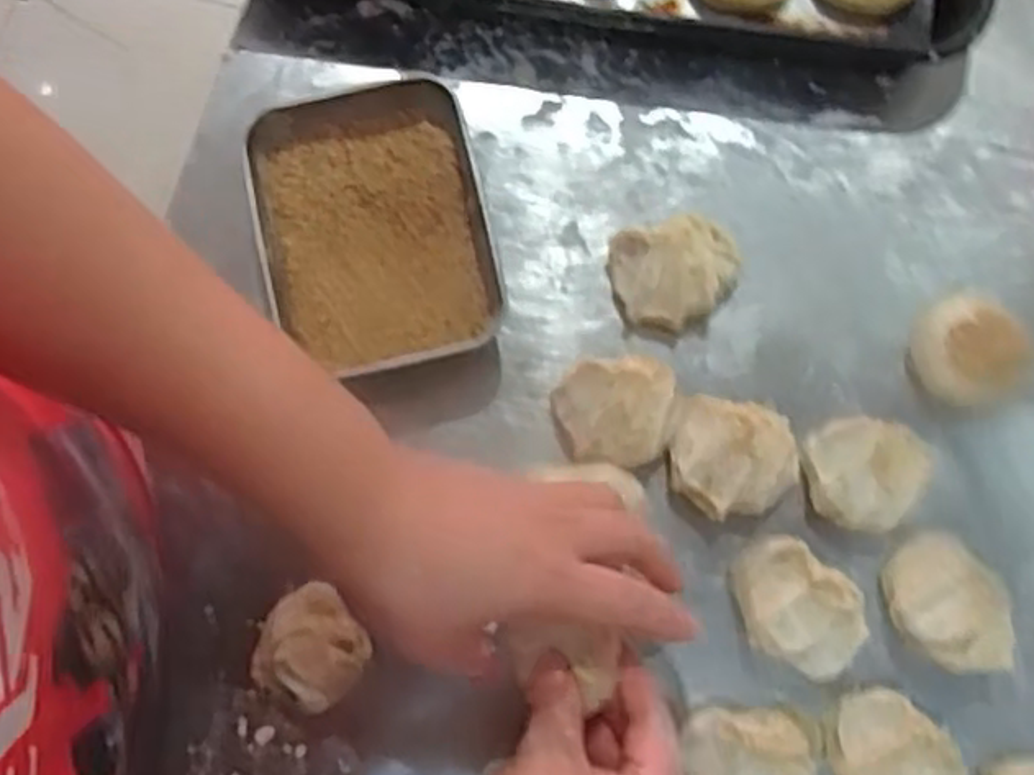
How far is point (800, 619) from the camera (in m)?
0.452
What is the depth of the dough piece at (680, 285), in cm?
50.3
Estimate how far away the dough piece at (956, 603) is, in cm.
46.8
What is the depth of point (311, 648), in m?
0.449
